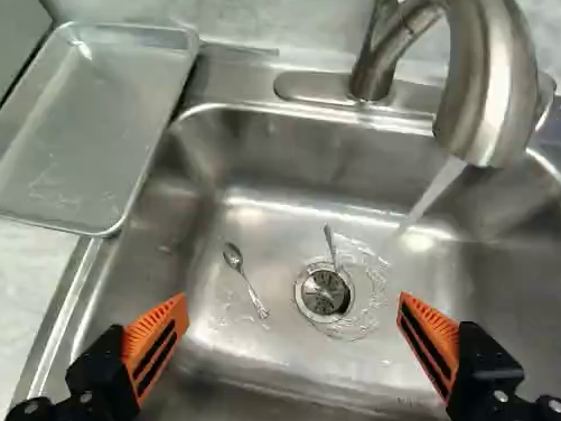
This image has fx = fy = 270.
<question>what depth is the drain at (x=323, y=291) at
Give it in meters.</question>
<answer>0.504 m.</answer>
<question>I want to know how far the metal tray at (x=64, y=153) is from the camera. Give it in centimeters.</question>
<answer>35.0 cm.</answer>
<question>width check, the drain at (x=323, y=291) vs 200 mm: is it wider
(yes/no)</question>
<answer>No.</answer>
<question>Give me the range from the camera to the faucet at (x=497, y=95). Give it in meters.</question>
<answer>0.135 m.</answer>
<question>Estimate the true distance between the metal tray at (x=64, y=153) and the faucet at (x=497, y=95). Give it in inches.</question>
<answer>18.2 in.</answer>
